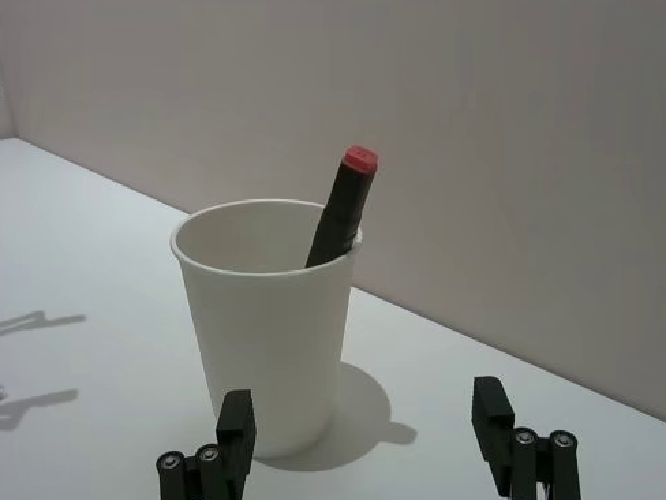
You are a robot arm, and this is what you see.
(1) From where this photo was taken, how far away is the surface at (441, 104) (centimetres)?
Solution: 32.1 centimetres
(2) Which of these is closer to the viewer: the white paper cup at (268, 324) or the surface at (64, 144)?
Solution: the white paper cup at (268, 324)
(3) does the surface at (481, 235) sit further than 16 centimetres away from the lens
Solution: yes
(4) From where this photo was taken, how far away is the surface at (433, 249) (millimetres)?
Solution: 364 millimetres
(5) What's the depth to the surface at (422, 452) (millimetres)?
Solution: 271 millimetres
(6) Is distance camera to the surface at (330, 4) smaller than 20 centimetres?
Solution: no
